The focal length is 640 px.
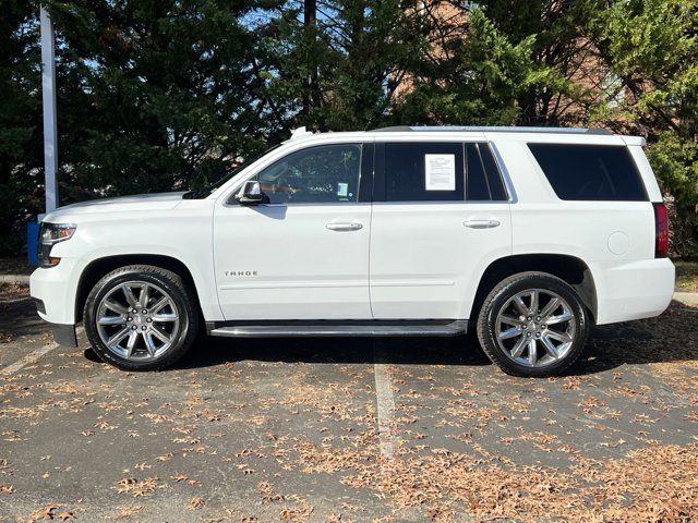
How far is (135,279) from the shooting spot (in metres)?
5.14

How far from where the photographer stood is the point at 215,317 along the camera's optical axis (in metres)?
5.20

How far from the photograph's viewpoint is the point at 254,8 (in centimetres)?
996

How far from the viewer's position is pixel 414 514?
3.16 metres

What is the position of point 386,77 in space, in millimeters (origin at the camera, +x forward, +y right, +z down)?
(9695, 572, -2793)

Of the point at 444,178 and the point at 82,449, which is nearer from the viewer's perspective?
the point at 82,449

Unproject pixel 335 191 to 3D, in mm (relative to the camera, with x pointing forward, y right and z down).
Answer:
(5195, -111, -573)

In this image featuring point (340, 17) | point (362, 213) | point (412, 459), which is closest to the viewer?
point (412, 459)

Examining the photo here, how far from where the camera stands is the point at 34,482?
11.3 feet

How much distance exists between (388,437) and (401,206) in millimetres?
1908

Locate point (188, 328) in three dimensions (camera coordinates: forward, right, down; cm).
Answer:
(517, -130, 54)

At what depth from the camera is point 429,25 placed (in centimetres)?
995

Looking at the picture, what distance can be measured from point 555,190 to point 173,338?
11.0ft

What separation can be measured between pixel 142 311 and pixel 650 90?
8.35 m

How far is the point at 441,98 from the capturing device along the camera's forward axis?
8945 mm

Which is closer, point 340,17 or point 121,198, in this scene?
point 121,198

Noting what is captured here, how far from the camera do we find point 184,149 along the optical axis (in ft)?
32.3

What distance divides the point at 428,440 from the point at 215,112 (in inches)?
275

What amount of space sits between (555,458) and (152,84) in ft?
27.2

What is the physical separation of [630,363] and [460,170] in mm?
2389

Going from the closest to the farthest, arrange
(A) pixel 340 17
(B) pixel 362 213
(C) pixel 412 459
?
(C) pixel 412 459
(B) pixel 362 213
(A) pixel 340 17

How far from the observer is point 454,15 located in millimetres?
10234

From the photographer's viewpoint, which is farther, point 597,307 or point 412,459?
point 597,307
